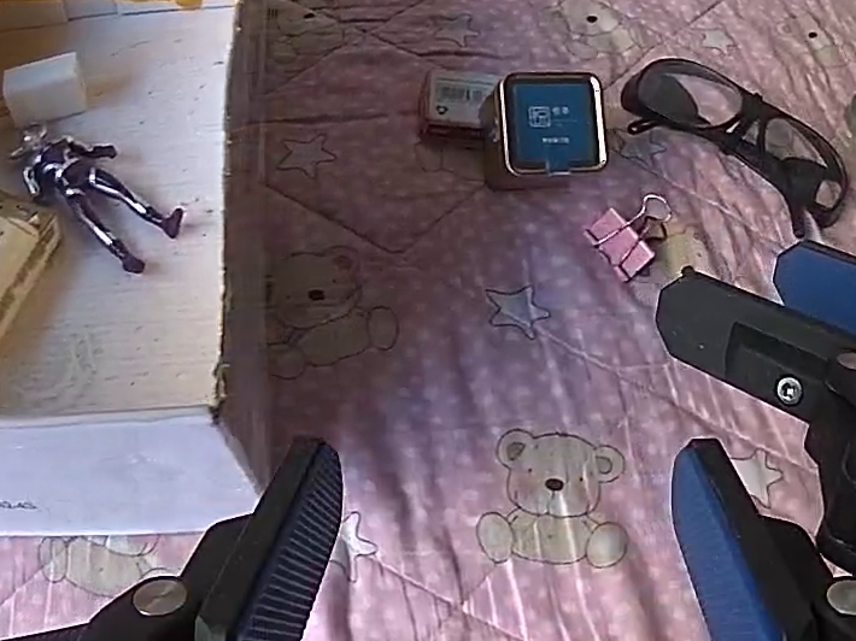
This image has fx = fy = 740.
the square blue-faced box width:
5 cm
